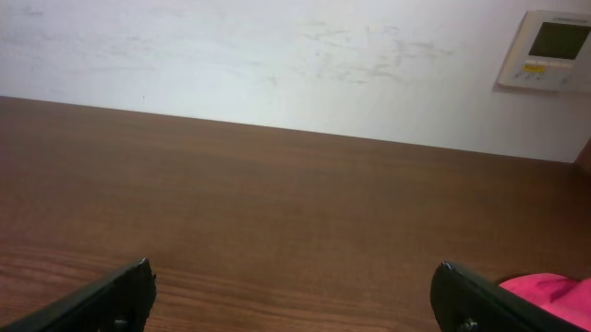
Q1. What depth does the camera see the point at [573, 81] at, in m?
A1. ~0.539 m

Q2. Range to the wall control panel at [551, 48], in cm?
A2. ~51.4 cm

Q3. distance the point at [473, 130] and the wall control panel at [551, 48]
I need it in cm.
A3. ~18.0 cm

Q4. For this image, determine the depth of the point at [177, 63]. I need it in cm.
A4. ~57.9 cm

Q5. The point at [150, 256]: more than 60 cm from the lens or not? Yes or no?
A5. no

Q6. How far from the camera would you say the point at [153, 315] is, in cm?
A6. ~25.6 cm

